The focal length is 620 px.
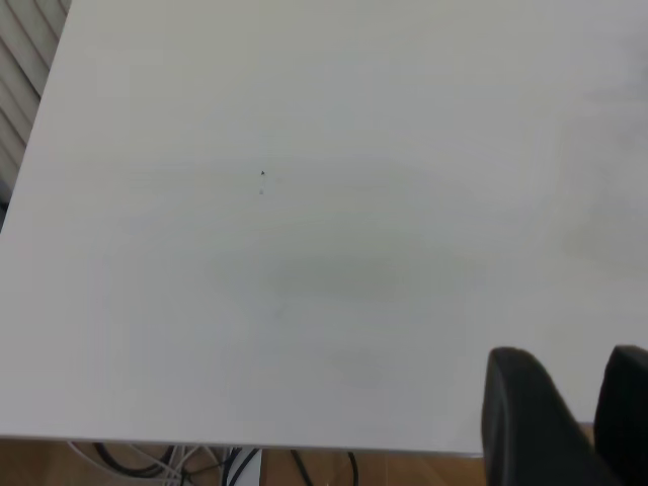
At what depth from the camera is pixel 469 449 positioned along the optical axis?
1.454ft

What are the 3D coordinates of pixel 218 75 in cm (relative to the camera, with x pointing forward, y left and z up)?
(59.9, 10.8, 16.8)

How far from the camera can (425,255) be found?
511mm

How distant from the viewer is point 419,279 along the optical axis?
501mm

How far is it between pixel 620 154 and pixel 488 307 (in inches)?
7.64

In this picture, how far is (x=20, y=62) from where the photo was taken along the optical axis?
2.161 ft

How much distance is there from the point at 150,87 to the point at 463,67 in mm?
299

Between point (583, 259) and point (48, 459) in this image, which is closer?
point (583, 259)

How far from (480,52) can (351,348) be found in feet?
1.06

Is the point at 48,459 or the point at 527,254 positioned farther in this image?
the point at 48,459

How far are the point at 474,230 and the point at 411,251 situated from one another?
5.7 cm

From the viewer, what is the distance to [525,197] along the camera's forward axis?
0.53 metres

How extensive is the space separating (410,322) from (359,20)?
32.2 centimetres

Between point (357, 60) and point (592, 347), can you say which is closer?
point (592, 347)

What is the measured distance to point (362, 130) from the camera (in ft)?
1.86

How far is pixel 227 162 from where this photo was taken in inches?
21.84

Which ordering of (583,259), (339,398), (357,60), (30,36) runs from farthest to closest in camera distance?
1. (30,36)
2. (357,60)
3. (583,259)
4. (339,398)

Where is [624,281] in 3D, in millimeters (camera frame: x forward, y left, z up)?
(498, -233, -25)

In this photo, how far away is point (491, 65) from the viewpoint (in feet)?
1.96

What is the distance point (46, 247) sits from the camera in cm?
52.0

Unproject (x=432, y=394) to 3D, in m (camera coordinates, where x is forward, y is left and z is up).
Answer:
(0.460, -0.075, -0.107)

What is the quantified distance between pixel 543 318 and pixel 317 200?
20.7 centimetres

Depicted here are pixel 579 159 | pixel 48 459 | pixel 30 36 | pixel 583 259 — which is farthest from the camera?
pixel 48 459
